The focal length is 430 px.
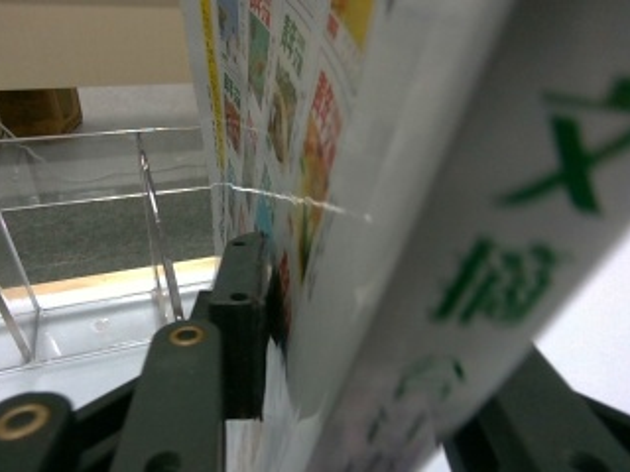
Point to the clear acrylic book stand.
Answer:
(10, 295)

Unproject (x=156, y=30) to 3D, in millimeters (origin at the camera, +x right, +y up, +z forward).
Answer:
(-472, 613, 1231)

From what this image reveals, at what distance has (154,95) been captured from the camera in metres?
2.036

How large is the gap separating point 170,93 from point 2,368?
2091mm

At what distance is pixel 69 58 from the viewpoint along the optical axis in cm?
118.7

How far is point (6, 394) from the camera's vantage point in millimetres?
223

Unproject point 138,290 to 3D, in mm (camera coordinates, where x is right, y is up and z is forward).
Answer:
(-124, -38, 291)

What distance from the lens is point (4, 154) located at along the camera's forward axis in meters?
0.197

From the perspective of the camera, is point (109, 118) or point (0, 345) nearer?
point (0, 345)

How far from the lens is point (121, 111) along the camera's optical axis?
1874 mm

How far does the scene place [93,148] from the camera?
8.42 inches

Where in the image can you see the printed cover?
(276, 126)

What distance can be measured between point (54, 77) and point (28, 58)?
80 millimetres

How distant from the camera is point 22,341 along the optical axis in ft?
0.765

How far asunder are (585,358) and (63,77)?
142.2 centimetres

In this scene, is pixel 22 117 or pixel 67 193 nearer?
pixel 67 193

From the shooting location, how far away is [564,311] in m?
0.345

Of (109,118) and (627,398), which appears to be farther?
(109,118)

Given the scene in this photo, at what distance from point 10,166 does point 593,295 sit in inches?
16.49
